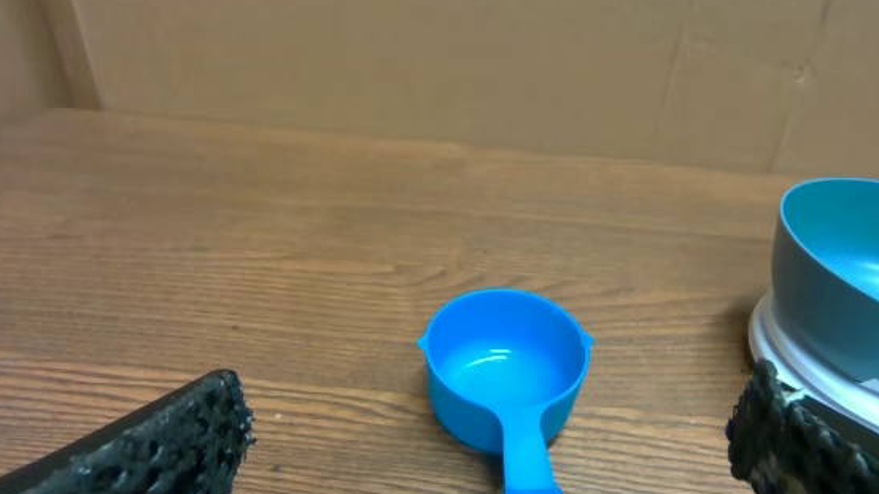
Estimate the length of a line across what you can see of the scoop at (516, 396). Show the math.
Physical size: about 7.1 cm
Edge pixels: (427, 378), (571, 407)
Apparent size = sqrt((571 - 427)^2 + (407 - 378)^2) = 147 px
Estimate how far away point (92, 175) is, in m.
0.478
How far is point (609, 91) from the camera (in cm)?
57.7
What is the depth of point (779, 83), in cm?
56.8
